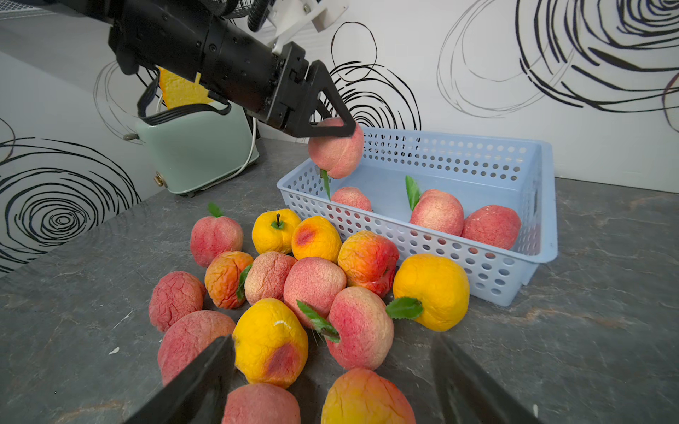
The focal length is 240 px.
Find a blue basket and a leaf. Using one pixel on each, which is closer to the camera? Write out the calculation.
Blue basket: pixel (489, 170), depth ≈ 41.2 cm
Leaf: pixel (324, 327), depth ≈ 21.6 cm
Comparison: 21.6 < 41.2
Closer: leaf
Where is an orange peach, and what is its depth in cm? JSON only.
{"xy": [222, 274], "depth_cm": 28.6}
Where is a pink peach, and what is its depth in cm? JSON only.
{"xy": [336, 153], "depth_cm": 27.2}
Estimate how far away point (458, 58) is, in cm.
45.8
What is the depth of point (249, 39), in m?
0.205
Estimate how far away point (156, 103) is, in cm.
62.1
